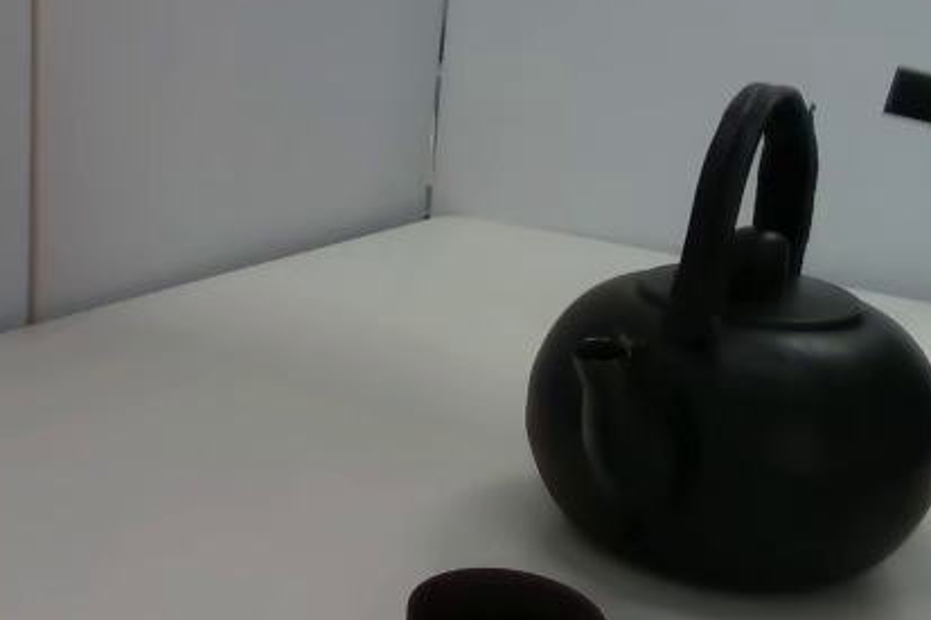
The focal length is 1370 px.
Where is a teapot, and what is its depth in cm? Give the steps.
Pixel: (740, 427)
Endpoints: (638, 272), (929, 503)
Span in the image = √((929 - 638)² + (503 - 272)²) = 372 px
Real span ≈ 11.6 cm
Distance = focal length · real span / span in the image = 1370 · 11.6 / 372 = 42.7 cm
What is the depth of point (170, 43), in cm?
71.9
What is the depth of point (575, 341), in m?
0.453
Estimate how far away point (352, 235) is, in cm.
92.3
